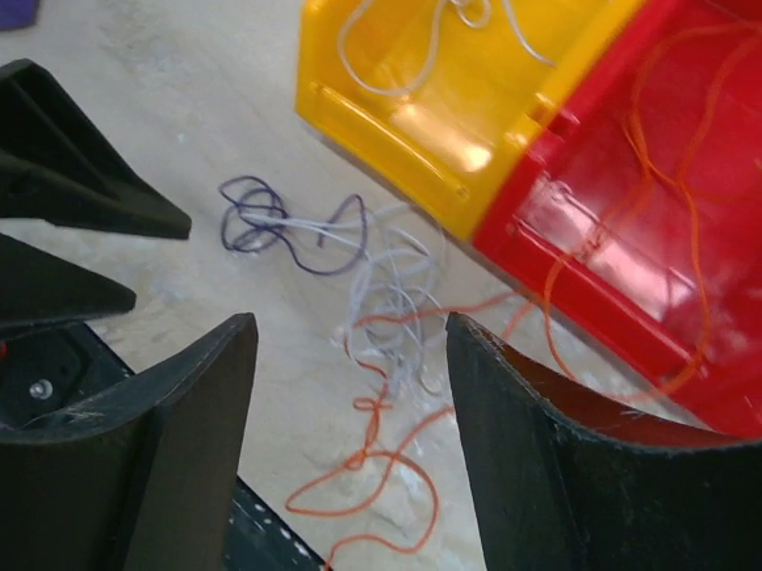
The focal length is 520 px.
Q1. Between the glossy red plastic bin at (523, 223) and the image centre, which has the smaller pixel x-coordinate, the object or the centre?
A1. the centre

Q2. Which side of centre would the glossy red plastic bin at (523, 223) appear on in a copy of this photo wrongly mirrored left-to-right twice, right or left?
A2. right

